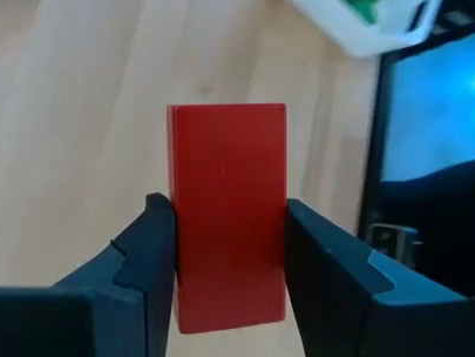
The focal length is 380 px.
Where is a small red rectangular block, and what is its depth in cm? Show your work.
Pixel: (228, 137)
Endpoints: (226, 105), (226, 328)
Span in pixels = 328 - 105 = 223 px
Physical span ≈ 5.8 cm
Distance from the camera = focal length · physical span / span in pixels = 380 · 5.8 / 223 = 9.9 cm
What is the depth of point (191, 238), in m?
0.10
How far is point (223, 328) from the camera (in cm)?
9.9
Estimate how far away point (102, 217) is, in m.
0.36
